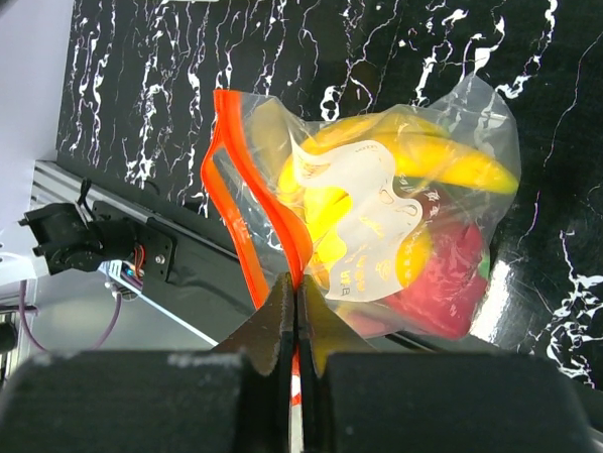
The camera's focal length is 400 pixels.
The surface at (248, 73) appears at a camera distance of 0.500 metres.
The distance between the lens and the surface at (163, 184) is 0.588 metres.
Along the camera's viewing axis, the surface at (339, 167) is 0.248 metres out.
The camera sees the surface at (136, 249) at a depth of 0.612 metres.
